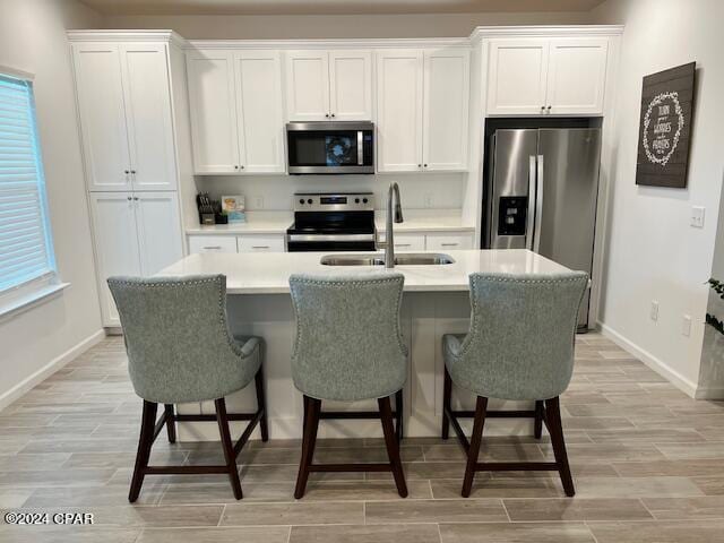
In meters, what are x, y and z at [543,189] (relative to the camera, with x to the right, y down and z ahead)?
(1.42, -0.64, 3.90)

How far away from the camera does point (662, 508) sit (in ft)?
6.70

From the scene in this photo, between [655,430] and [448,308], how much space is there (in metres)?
1.33

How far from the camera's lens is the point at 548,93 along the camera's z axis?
3936 mm

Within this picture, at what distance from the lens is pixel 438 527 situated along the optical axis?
1948 millimetres

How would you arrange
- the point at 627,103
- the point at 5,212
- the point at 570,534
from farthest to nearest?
the point at 627,103
the point at 5,212
the point at 570,534

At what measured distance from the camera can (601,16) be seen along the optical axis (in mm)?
4215

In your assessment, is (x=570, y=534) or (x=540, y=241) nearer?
(x=570, y=534)

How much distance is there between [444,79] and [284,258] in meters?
2.42

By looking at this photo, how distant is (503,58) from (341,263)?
2.34 metres

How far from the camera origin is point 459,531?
6.34ft

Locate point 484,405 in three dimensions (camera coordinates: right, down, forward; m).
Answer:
(0.51, 0.56, 2.07)

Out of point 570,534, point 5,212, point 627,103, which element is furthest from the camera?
point 627,103

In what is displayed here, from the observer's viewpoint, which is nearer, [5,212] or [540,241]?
[5,212]

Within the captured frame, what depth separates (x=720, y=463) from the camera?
7.72ft

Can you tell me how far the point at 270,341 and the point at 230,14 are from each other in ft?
10.7

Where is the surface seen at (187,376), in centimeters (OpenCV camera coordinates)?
(-70, 42, 199)

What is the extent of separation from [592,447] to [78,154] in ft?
13.5

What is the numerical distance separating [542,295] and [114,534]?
188 centimetres

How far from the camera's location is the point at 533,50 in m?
3.86

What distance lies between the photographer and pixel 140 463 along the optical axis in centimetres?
214

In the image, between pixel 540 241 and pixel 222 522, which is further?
pixel 540 241

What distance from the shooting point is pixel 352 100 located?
167 inches
